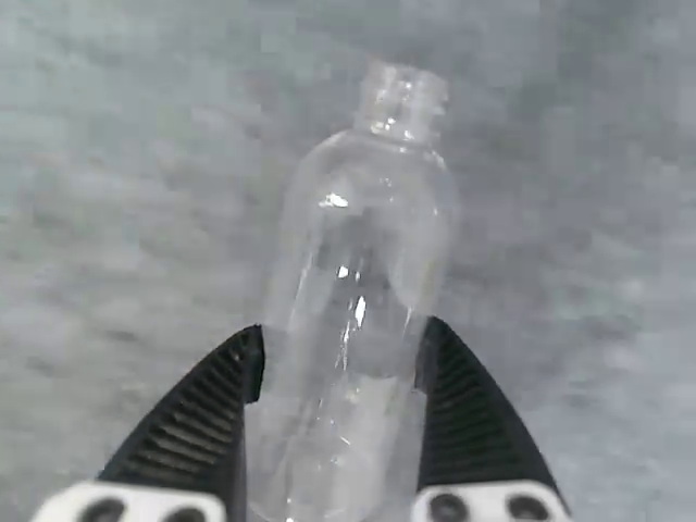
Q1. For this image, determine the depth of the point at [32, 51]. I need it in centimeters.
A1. 12.2 cm.

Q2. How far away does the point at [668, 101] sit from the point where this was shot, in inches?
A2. 5.4 in.

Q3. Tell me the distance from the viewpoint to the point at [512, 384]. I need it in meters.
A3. 0.159 m.

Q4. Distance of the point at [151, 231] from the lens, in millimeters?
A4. 136 mm.

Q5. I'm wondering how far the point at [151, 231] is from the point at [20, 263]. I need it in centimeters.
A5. 3.8 cm.

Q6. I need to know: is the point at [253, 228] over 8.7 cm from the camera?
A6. Yes.

